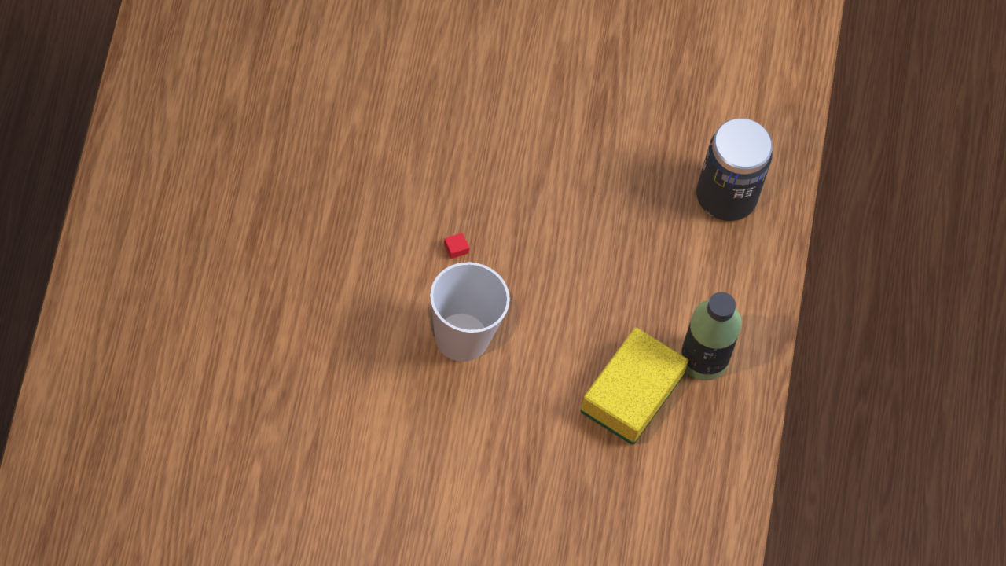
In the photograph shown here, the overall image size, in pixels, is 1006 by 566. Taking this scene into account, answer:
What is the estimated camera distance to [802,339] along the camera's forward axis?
525.6 centimetres

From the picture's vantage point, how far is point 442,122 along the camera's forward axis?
14.043 feet

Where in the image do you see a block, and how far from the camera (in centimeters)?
[456,245], 418.9 centimeters

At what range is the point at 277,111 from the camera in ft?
13.99

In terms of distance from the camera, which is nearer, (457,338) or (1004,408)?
(457,338)

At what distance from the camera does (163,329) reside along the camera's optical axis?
4114 mm

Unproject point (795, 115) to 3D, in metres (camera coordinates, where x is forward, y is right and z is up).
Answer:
(4.335, 0.342, 0.196)

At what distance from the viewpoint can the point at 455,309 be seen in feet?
13.61

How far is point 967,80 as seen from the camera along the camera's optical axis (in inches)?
216.30

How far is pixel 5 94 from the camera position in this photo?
5310 mm

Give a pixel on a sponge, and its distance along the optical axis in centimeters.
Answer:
(633, 386), 409.9 centimeters

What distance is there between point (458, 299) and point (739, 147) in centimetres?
35.9

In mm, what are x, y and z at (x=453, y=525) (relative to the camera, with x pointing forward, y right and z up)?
(4037, -53, -264)

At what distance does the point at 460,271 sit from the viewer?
4.09 metres

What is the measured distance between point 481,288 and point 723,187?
306 mm

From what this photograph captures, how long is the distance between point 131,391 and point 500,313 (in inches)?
16.31

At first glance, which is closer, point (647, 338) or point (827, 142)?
point (647, 338)

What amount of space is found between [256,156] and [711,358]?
575mm
